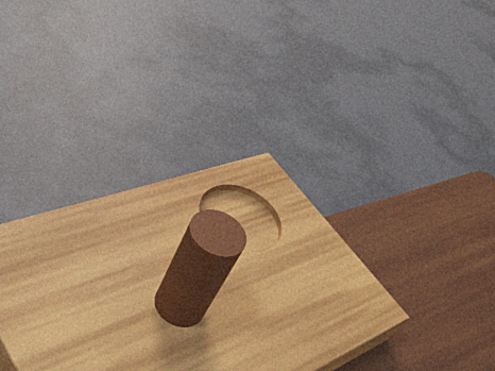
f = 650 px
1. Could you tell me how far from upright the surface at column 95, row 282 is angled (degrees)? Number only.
90
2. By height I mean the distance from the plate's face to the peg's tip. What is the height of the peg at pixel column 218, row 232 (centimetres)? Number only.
5.1
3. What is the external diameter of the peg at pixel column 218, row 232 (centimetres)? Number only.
2.3
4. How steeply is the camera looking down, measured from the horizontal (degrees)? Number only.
40
